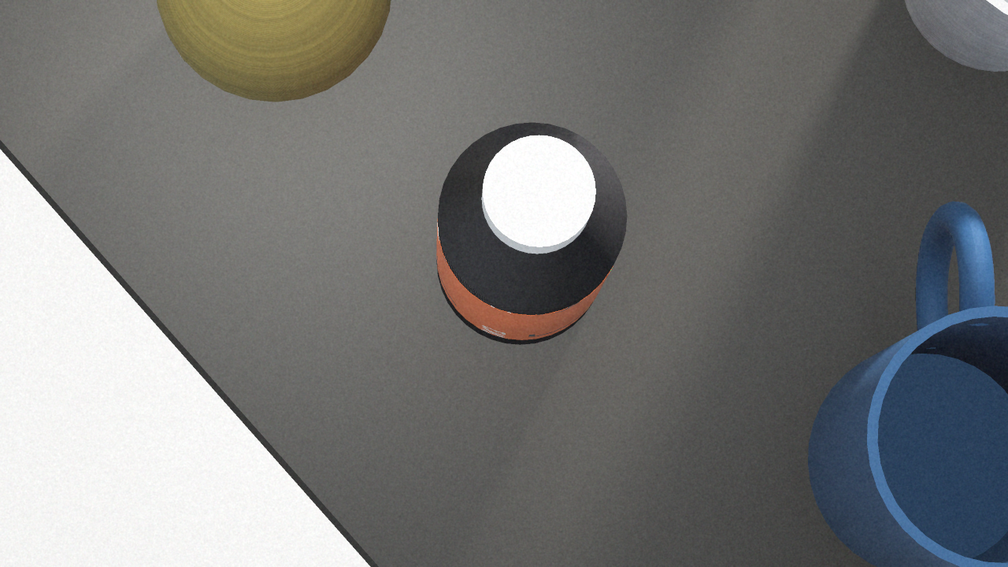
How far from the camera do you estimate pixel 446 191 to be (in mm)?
686

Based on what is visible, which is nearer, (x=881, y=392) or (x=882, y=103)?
(x=881, y=392)

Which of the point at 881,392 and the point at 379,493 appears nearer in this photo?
the point at 881,392

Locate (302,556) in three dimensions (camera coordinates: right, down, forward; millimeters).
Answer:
(-136, 184, 1649)

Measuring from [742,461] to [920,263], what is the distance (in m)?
0.085

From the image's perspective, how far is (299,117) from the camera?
787 millimetres

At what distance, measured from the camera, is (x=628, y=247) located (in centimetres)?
78.5

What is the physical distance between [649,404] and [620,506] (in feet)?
0.111

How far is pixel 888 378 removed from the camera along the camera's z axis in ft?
2.217

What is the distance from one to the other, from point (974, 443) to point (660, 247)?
0.385ft

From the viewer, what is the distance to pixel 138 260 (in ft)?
2.557

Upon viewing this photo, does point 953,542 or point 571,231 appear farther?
point 953,542

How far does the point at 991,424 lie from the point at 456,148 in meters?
0.192

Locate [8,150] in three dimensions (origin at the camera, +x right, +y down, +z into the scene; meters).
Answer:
(-0.159, -0.043, 0.783)

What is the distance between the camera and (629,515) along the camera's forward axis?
77.4 centimetres

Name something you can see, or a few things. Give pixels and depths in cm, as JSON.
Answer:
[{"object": "bottle", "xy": [528, 231], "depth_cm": 64.7}]

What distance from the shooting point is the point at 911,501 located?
0.773 metres

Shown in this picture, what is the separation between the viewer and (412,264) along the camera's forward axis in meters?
0.782
